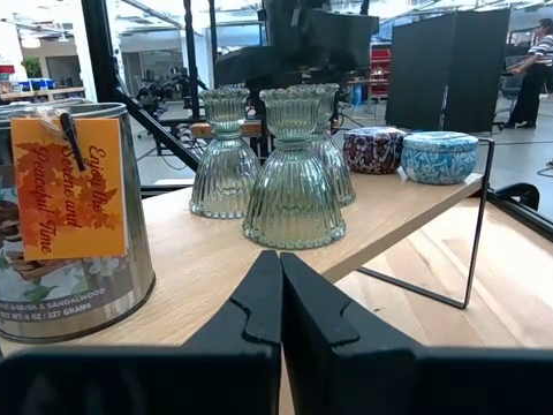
Prompt: How far from the camera would you say pixel (48,75) is? Round it.
Response: 3.4 m

Prompt: Out of pixel (126,262) and pixel (529,143), which one is the farther away?
Response: Pixel (529,143)

Prompt: Find the distance between pixel (544,156) and the camera. Round it.
Response: 4.4 m

Prompt: Give the depth of pixel (128,20) relative to the camera. Round it.
Response: 3.1 m

Prompt: what is distance of pixel (440,66) to the camera
Round it.
Response: 3.8 m

Prompt: How far would I have to move to get from pixel (128,20) to pixel (48,75) in a straight line? Round it.
Response: 1.0 m

